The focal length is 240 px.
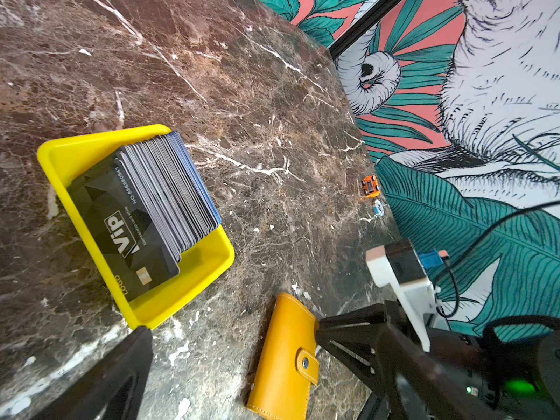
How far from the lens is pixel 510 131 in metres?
0.566

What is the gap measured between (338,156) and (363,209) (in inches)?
4.85

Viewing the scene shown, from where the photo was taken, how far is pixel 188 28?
0.315 metres

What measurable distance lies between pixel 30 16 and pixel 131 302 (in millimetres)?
244

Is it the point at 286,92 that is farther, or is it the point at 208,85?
the point at 286,92

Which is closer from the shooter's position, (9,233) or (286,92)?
(9,233)

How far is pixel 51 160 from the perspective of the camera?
5.37 inches

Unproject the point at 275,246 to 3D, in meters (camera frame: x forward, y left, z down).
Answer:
(0.313, 0.007, 0.045)

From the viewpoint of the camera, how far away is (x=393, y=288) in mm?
241

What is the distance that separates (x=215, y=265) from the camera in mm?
203

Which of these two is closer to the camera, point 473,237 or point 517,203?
point 517,203

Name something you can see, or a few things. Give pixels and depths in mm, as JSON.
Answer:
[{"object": "credit cards", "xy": [151, 203], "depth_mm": 165}, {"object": "yellow tray", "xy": [203, 270], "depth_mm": 199}]

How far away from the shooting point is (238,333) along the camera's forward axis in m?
0.239

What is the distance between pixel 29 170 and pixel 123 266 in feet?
0.308

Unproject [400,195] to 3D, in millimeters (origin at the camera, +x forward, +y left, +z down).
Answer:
(722, -351, -40)

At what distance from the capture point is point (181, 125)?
0.851 feet

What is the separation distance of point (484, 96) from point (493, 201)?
0.233 m

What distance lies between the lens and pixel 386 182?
2.439ft
